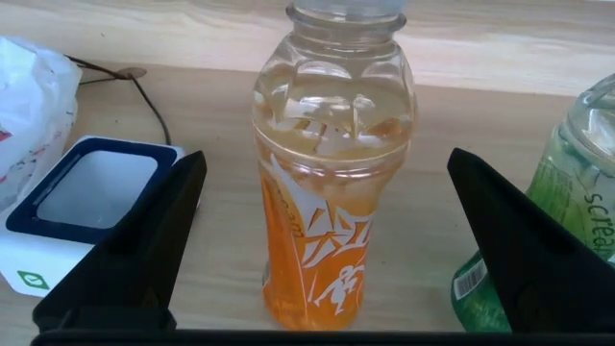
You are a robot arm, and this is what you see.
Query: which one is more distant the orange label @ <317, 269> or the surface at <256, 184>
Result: The surface at <256, 184>.
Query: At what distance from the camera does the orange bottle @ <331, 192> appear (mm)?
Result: 116 millimeters.
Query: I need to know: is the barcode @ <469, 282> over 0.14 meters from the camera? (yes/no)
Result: Yes.
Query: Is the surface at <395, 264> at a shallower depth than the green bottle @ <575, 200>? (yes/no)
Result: No.
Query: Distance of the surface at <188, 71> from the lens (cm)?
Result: 53.5 centimeters.
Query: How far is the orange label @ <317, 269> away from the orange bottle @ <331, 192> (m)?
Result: 0.055 meters.
